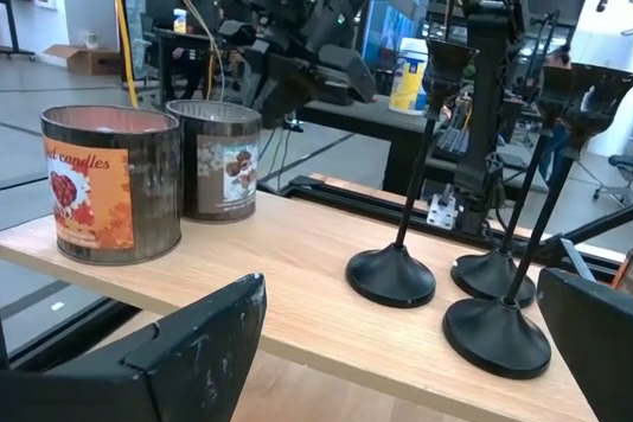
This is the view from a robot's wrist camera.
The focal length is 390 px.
Give your best guess for how wide the orange label is. Use cm. Round it.
around 4 cm

How far is the orange label from where the picture was taken? Use cm. Round it.
around 22 cm

